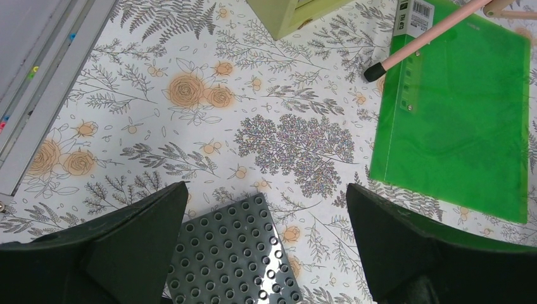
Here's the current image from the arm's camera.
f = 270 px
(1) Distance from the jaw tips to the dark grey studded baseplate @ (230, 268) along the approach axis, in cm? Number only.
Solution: 1.2
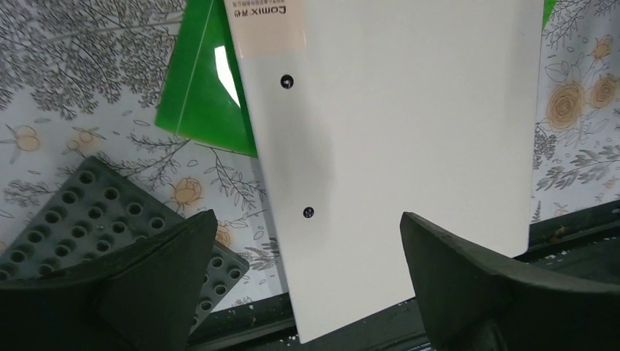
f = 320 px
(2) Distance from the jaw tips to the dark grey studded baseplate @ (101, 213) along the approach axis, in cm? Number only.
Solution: 2.6
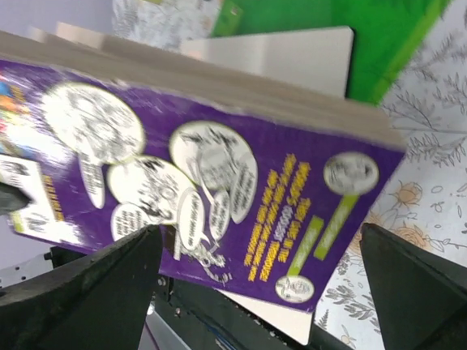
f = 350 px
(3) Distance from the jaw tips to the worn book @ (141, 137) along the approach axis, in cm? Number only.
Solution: 3.3
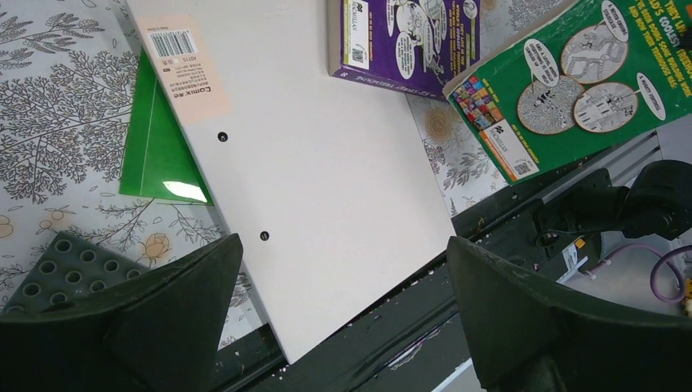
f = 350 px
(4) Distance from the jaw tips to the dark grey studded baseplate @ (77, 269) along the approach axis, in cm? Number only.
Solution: 3.7
